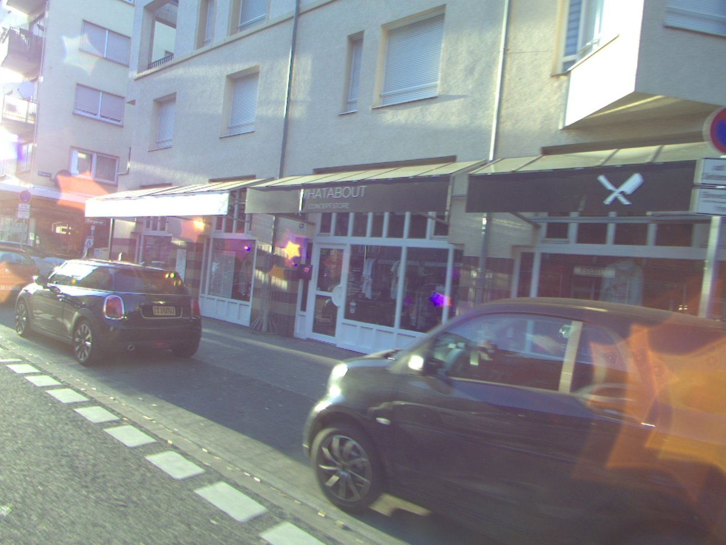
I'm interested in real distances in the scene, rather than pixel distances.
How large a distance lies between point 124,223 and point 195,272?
3.87m

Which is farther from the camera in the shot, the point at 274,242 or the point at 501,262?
the point at 274,242

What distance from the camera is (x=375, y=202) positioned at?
7310mm

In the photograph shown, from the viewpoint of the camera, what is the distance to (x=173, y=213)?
11012mm

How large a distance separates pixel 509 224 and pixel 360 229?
5.01 meters

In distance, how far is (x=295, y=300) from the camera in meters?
10.3

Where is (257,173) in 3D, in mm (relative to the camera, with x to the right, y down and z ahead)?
(-2650, -2392, 11183)

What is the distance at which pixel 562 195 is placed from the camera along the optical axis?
571 cm

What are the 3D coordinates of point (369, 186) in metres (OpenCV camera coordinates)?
(0.09, -1.41, 7.69)

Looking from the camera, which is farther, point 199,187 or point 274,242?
point 199,187

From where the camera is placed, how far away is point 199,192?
12.6 m

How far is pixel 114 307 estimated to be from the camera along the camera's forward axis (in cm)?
587

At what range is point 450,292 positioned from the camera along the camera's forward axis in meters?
8.17

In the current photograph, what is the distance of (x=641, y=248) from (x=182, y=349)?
6775mm

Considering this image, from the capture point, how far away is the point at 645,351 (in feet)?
7.61

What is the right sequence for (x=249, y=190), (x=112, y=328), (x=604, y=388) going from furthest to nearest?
(x=249, y=190), (x=112, y=328), (x=604, y=388)

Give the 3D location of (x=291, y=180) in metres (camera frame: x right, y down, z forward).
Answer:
(-1.69, -2.06, 10.45)

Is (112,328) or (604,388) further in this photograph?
(112,328)

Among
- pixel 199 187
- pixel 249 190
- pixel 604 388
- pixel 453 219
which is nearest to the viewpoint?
pixel 604 388

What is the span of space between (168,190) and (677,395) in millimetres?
14491

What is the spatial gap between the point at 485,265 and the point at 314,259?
13.6 ft

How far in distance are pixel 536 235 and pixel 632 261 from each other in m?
1.36

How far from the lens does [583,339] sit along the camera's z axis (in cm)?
244
